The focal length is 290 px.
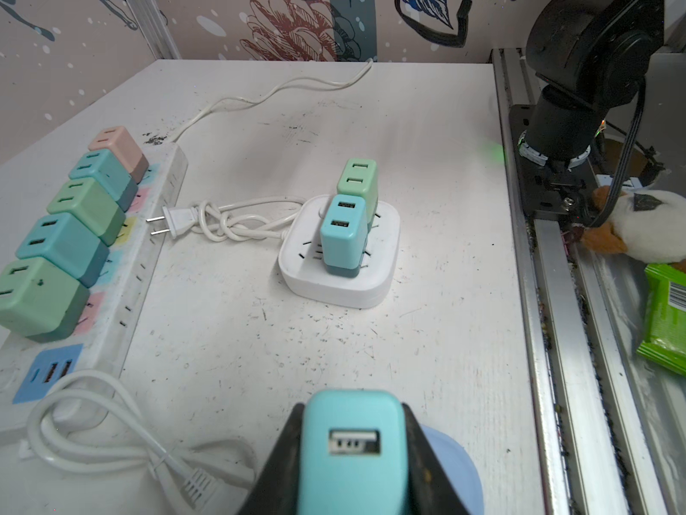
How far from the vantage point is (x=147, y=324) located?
258 millimetres

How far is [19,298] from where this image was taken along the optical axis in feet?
0.631

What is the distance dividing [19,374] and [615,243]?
1.499 feet

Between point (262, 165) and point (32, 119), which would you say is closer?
point (262, 165)

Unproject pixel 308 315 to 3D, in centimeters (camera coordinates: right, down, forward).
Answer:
(-2.9, 4.5, 24.5)

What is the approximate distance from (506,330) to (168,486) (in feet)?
0.784

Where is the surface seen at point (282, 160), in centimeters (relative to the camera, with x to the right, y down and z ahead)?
(-7.9, -12.0, 38.0)

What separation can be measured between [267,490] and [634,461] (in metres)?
0.226

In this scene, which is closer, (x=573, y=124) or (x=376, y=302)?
(x=376, y=302)

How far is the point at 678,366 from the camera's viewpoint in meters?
0.181

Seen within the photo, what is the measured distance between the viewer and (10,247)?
0.335m

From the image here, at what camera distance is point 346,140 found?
0.392 meters

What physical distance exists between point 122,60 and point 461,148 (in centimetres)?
72.6

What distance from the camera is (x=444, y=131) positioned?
0.383 meters

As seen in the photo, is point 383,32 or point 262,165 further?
point 383,32

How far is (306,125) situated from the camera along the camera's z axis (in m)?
0.424

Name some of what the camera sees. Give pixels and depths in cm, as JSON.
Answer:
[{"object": "teal plug", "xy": [353, 455], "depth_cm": 6.9}]

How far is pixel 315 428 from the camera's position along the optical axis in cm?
7.0
